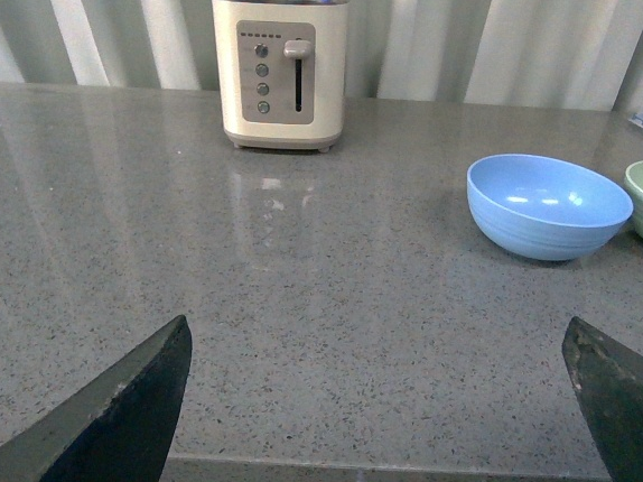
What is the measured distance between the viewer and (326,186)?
49.4cm

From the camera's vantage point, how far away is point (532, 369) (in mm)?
277

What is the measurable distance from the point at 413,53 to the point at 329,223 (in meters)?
0.46

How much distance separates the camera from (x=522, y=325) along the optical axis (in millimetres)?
310

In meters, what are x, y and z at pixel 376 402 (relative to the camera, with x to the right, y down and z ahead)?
(0.032, 0.092, 0.254)

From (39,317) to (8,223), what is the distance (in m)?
0.16

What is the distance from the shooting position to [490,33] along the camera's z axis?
711mm

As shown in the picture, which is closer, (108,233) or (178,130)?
(108,233)

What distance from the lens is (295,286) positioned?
1.127ft

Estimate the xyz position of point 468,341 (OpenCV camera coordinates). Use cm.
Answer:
(9.8, 6.7, 29.6)

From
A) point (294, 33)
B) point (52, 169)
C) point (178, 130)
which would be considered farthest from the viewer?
point (178, 130)

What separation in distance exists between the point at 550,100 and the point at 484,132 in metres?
0.21

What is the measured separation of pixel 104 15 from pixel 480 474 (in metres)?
0.84

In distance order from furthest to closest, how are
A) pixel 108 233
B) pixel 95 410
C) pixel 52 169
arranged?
pixel 52 169 > pixel 108 233 > pixel 95 410

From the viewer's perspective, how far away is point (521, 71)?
762 mm

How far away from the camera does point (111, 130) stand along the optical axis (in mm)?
635

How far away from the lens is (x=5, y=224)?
0.41 metres

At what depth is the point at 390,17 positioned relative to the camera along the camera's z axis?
71.4 centimetres

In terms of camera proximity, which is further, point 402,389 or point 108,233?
point 108,233

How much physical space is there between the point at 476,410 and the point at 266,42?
1.352 ft

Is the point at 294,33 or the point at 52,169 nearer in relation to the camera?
the point at 294,33

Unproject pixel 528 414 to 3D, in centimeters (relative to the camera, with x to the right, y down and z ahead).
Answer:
(11.7, 9.8, 24.9)
